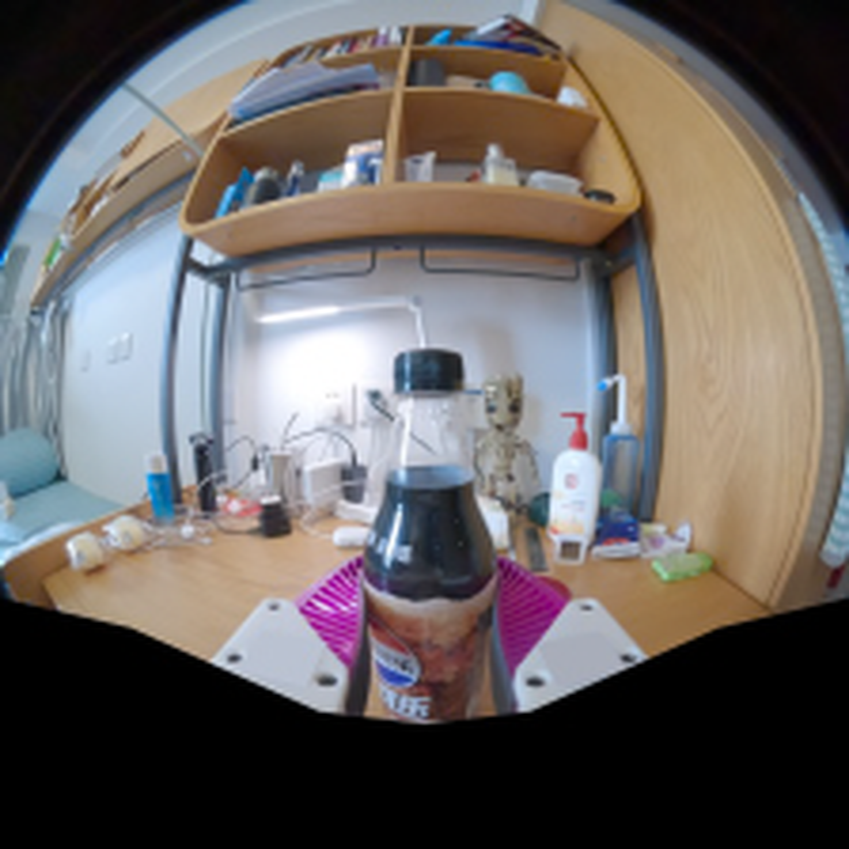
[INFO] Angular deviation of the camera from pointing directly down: 84 degrees
